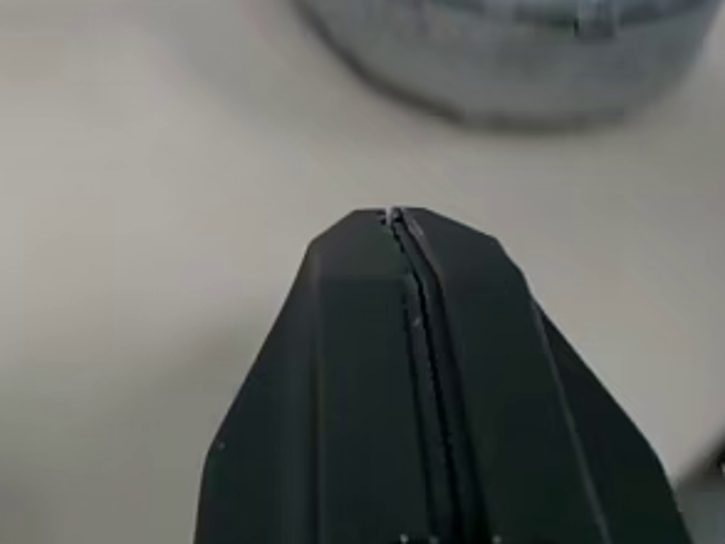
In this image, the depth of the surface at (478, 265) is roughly 77 millimeters.
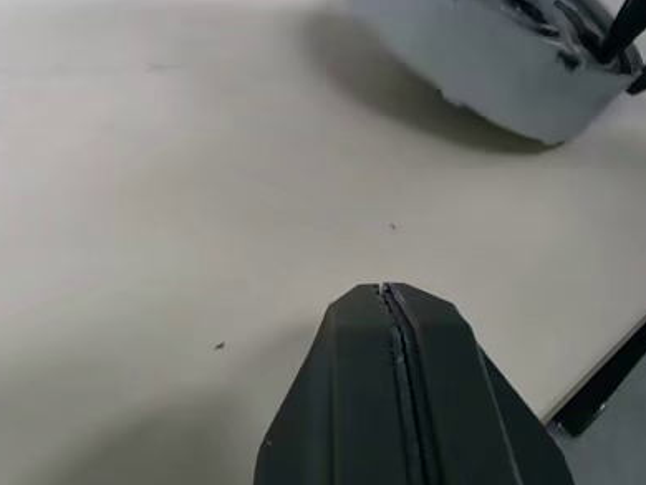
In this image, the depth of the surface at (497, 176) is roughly 189 millimeters.
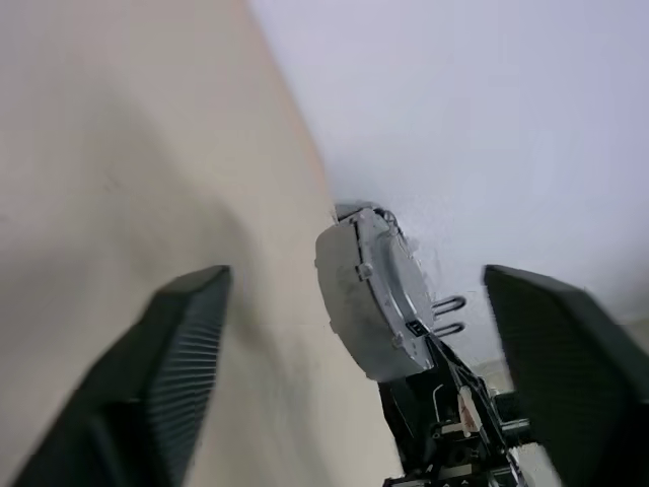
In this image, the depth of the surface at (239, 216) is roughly 295 millimeters.
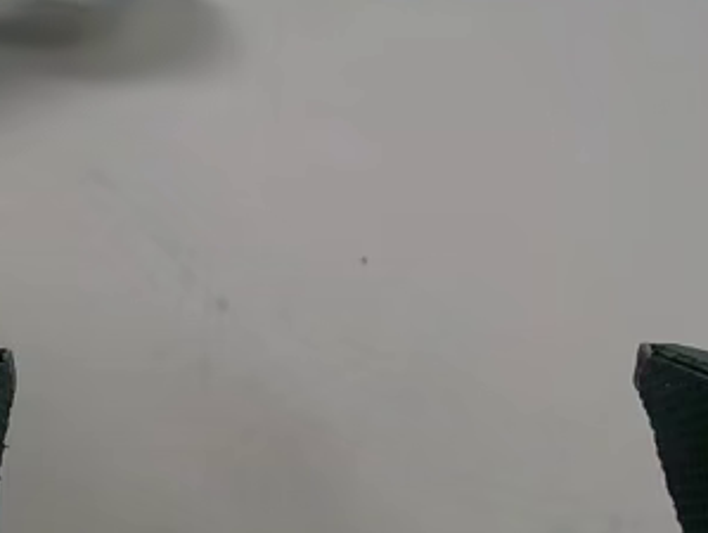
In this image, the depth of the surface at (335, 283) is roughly 240 millimeters.
